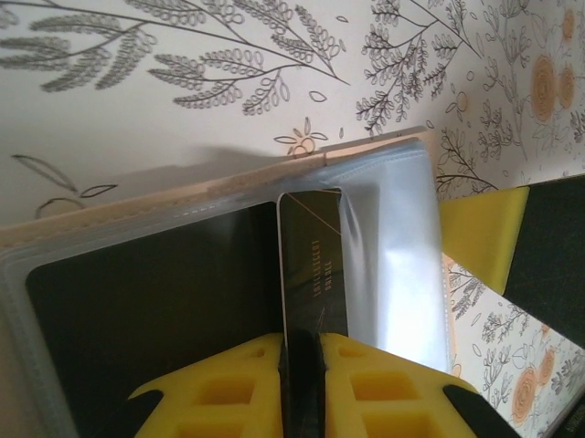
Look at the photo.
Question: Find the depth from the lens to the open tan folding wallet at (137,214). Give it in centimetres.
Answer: It's 8.1 cm away.

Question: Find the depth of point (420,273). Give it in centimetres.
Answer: It's 13.5 cm away.

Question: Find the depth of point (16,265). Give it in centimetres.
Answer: It's 6.8 cm away.

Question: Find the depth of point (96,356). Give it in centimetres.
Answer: It's 7.5 cm away.

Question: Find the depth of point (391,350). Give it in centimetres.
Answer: It's 13.3 cm away.

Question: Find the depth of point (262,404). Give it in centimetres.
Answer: It's 5.9 cm away.

